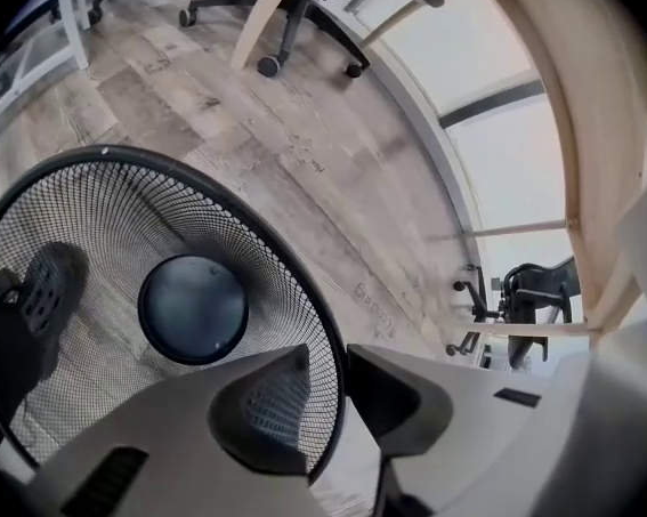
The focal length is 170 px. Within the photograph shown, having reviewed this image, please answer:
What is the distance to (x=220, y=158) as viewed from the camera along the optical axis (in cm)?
28.1

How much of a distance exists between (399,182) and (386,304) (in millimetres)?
442

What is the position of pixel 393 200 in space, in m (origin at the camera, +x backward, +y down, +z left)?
(-0.547, -0.199, -0.235)

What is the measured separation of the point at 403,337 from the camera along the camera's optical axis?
1.827ft

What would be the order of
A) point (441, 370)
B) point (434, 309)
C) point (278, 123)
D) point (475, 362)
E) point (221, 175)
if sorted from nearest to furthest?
point (441, 370) → point (221, 175) → point (278, 123) → point (434, 309) → point (475, 362)

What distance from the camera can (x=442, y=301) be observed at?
746mm

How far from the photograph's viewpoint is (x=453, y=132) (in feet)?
2.63

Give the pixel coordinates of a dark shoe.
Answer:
(38, 300)

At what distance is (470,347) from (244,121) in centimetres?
166.2

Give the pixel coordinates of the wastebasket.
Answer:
(139, 220)

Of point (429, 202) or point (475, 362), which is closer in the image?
point (429, 202)

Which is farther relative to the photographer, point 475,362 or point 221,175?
point 475,362

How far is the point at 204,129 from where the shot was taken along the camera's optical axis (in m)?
0.26

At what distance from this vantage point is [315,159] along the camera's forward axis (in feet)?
1.29

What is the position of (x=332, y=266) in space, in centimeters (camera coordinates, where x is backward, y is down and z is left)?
(-40.6, 1.9, -2.1)

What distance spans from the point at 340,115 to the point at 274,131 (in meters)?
0.25

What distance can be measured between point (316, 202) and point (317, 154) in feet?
0.43

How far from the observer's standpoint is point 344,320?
0.42 meters

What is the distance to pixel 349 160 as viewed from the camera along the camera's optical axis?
1.480 ft
